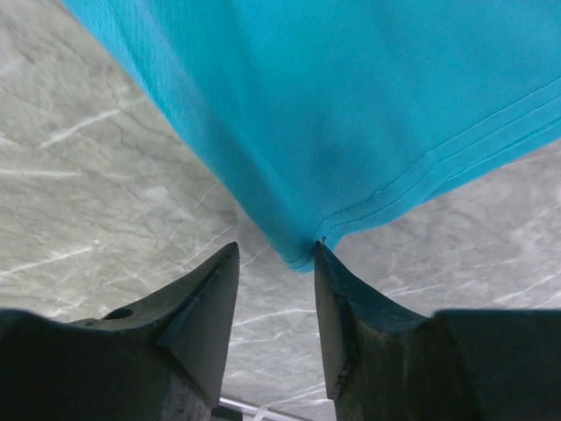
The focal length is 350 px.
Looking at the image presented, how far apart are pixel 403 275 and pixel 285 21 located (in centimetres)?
15.1

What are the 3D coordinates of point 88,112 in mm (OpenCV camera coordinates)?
(-63, -31, 109)

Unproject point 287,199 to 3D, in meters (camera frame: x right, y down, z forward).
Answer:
(0.000, -0.004, 0.141)

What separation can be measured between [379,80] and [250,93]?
0.043 m

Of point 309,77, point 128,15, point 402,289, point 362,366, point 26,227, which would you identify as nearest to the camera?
point 362,366

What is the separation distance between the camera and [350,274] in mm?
107

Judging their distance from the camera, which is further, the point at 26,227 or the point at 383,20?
the point at 26,227

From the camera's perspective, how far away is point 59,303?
0.562 feet

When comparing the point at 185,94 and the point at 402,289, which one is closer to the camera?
the point at 185,94

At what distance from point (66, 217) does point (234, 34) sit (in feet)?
0.321

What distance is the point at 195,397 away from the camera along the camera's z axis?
0.083 m

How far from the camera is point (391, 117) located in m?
0.123

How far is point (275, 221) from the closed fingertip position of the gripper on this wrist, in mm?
13

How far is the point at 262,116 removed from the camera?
11.7cm

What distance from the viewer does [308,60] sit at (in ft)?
0.348

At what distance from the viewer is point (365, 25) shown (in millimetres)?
101

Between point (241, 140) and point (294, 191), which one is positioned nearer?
point (241, 140)

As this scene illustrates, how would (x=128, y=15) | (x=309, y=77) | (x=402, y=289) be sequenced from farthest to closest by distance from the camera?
(x=402, y=289) → (x=309, y=77) → (x=128, y=15)

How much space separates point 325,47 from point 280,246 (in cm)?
8.5

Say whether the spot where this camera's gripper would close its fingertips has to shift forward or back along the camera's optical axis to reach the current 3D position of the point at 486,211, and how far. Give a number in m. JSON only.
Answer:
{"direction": "forward", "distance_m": 0.019}

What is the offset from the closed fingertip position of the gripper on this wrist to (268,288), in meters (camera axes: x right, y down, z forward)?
(-0.005, 0.024, 0.037)

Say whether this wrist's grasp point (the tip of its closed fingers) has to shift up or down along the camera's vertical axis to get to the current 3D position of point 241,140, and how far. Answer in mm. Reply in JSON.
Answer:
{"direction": "up", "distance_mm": 42}

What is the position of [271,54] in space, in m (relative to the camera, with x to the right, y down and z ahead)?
(-0.005, -0.046, 0.103)

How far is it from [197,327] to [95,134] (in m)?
0.075

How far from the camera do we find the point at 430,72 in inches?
4.47

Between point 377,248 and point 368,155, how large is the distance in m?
0.061

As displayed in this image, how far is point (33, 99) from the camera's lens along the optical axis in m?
0.104
